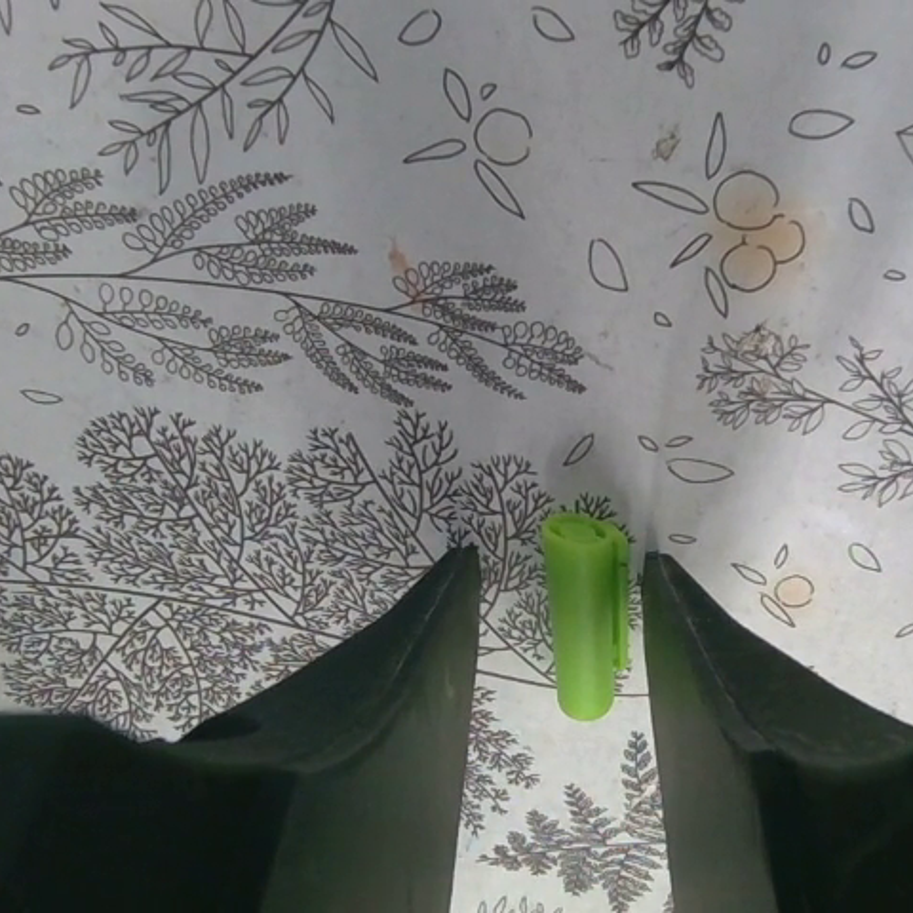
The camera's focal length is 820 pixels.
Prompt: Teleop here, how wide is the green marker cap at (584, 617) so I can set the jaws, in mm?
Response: 15

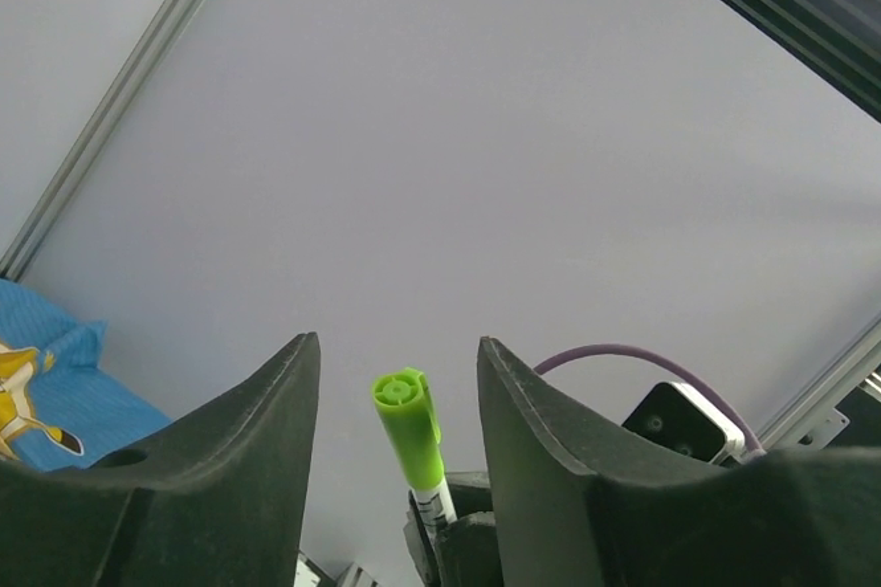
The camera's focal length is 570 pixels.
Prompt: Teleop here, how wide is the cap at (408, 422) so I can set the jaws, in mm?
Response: 12

